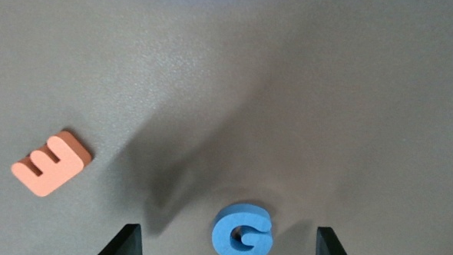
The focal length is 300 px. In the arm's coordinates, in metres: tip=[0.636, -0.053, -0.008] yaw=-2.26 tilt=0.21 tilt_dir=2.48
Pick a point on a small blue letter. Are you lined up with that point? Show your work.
Small blue letter: pixel (248, 246)
Where the gripper would land: (229, 241)
Gap right in the picture: about 0.011 m
Gap up in the picture: about 0.001 m
Picture right, in the arm's axes = (cos(yaw), sin(yaw)) = (cos(-2.26), sin(-2.26)) = (-0.636, -0.772)
Picture up, in the arm's axes = (-sin(yaw), cos(yaw)) = (0.772, -0.636)
Move = gap right * picture right + gap up * picture up = 0.011 * (-0.636, -0.772) + 0.001 * (0.772, -0.636) = (-0.006, -0.009) m
New position = tip + move = (0.636, -0.053) + (-0.006, -0.009) = (0.630, -0.062) m
Distance to move = sqrt((-0.006)^2 + (-0.009)^2) = 0.011 m
Lined up (within 0.02 m)? 0.011 < 0.02, so yes
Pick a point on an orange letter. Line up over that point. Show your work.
Orange letter: pixel (54, 163)
Where the gripper would land: (229, 241)
Gap right in the picture: about -0.079 m
Gap up in the picture: about 0.053 m
Picture right, in the arm's axes = (cos(yaw), sin(yaw)) = (cos(-2.26), sin(-2.26)) = (-0.636, -0.772)
Picture up, in the arm's axes = (-sin(yaw), cos(yaw)) = (0.772, -0.636)
Move = gap right * picture right + gap up * picture up = -0.079 * (-0.636, -0.772) + 0.053 * (0.772, -0.636) = (0.091, 0.027) m
New position = tip + move = (0.636, -0.053) + (0.091, 0.027) = (0.727, -0.026) m
Distance to move = sqrt(0.091^2 + 0.027^2) = 0.095 m
Lined up before the move (within 0.02 m)? 0.095 >= 0.02, so no
